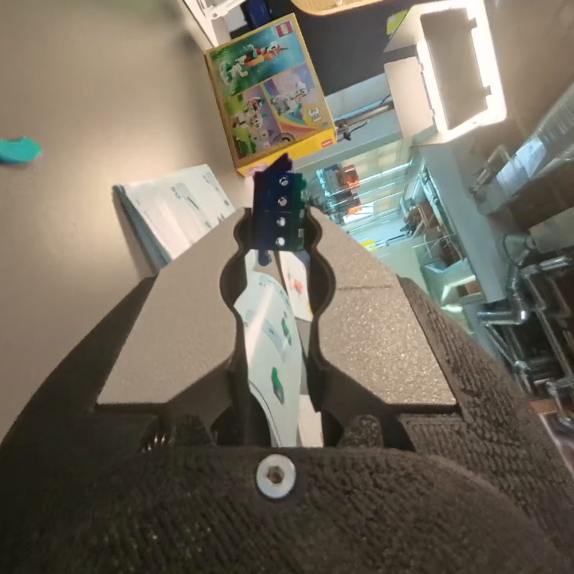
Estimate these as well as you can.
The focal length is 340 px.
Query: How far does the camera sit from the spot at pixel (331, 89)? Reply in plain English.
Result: From the viewpoint of this photo, the spot at pixel (331, 89) is 2.16 m away.
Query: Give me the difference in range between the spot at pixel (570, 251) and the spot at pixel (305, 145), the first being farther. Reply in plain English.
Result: The spot at pixel (570, 251) sits deeper in the scene than the spot at pixel (305, 145), by 3.11 m.
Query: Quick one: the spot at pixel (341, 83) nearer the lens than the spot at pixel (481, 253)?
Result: yep
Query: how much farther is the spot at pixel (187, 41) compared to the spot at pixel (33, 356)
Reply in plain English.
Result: The camera's distance to the spot at pixel (187, 41) is greater than its distance to the spot at pixel (33, 356) by 0.28 m.
